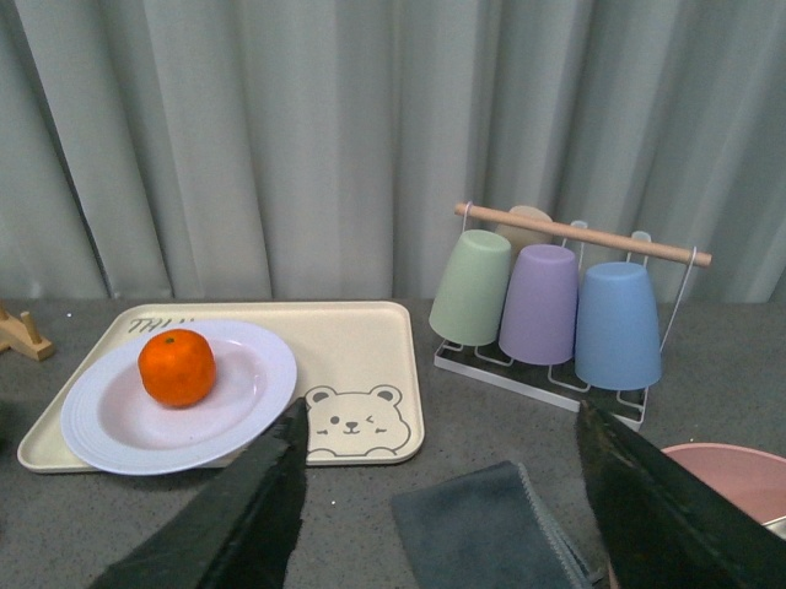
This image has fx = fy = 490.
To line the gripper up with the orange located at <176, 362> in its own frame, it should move 222mm to the left and 221mm down.
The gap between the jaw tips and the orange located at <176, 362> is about 437mm.
